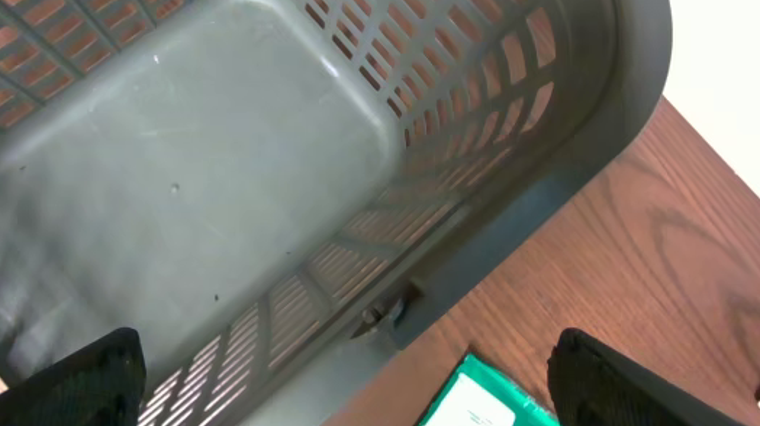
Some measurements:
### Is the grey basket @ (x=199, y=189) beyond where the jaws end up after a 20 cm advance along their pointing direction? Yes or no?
yes

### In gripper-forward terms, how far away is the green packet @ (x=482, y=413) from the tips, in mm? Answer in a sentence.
Moving straight along its axis, the tool tip reaches the level of the green packet @ (x=482, y=413) after 209 mm.

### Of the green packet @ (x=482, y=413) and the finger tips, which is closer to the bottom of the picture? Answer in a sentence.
The green packet @ (x=482, y=413) is nearer the bottom of the picture than the finger tips.

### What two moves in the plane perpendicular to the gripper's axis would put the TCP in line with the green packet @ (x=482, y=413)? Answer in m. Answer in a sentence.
The in-plane displacement from the gripper axis to the green packet @ (x=482, y=413) amounts to 0.119 m right and 0.284 m down.

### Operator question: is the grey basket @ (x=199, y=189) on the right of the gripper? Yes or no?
no

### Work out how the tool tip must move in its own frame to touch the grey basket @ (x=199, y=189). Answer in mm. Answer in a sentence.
The fingertips will meet the grey basket @ (x=199, y=189) after a gripper-frame move of 126 mm left, 108 mm down and 293 mm forward.

